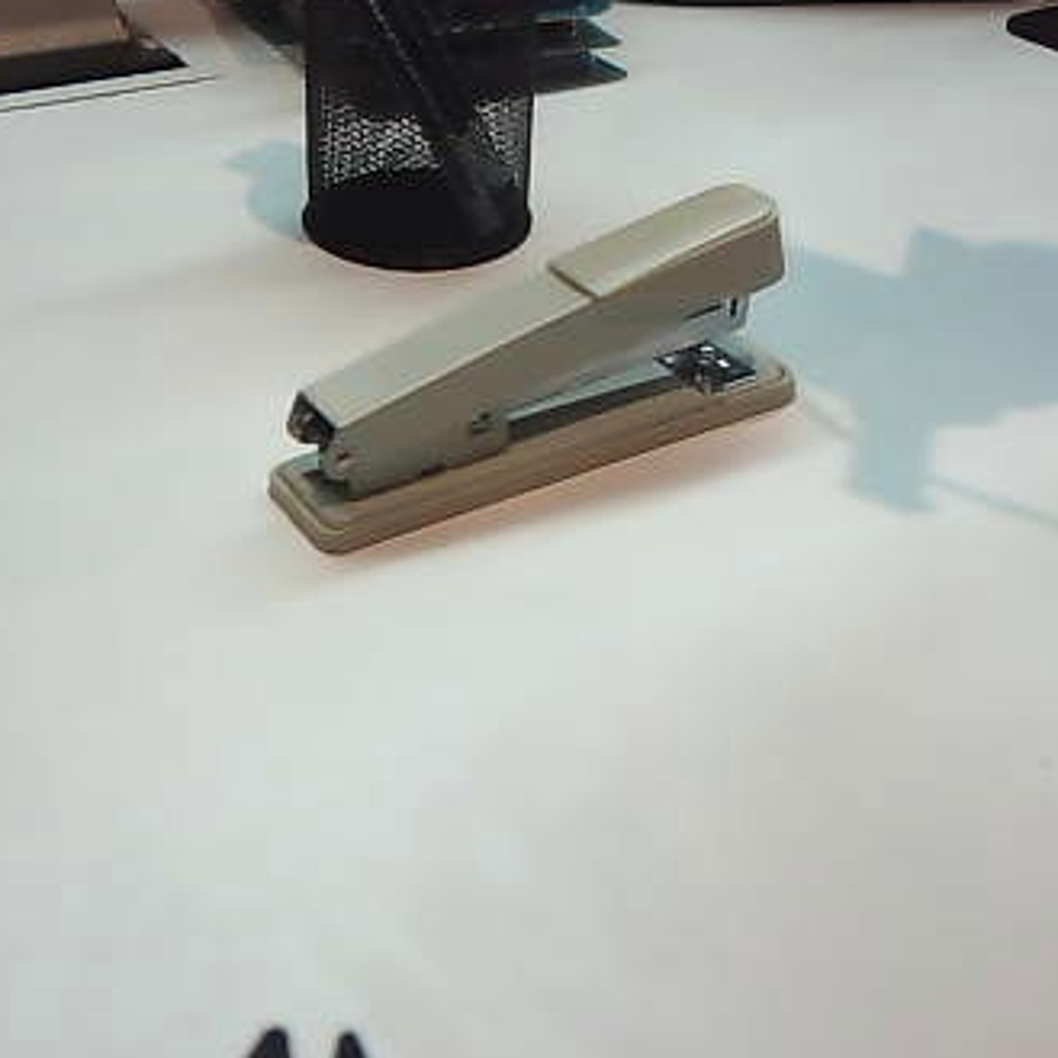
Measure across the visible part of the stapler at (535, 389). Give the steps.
True span ≈ 5.4 cm
Endpoints: (501, 287), (565, 476)
Span in the image = √((565 − 501)² + (476 − 287)²) = 200 px
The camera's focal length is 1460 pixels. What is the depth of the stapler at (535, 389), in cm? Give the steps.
Distance = focal length × true span / span in the image = 1460 × 5.4 / 200 = 39.4 cm
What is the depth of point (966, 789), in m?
0.304
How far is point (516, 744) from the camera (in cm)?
31.3
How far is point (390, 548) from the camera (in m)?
0.369
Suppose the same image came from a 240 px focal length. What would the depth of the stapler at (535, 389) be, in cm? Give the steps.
Distance = focal length × true span / span in the image = 240 × 5.4 / 200 = 6.5 cm
